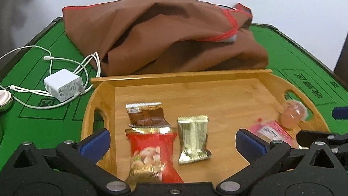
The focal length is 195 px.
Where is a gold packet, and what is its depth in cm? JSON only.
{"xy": [192, 139], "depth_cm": 23.9}
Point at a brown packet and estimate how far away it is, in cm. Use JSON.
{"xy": [146, 113], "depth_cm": 27.0}
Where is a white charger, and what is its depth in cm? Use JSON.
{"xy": [62, 85], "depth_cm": 29.1}
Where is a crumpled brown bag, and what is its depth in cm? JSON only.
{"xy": [170, 33], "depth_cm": 32.0}
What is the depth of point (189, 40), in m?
0.35
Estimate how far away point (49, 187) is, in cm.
5.1
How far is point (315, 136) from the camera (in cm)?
15.6
